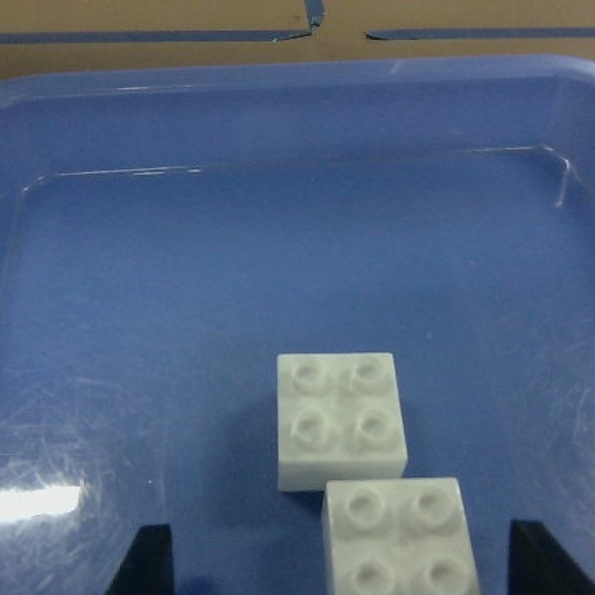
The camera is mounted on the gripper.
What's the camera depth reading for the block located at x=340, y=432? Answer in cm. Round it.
around 16 centimeters

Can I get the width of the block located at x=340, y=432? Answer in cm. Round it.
around 3 centimeters

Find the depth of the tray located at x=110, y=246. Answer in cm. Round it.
around 22 centimeters

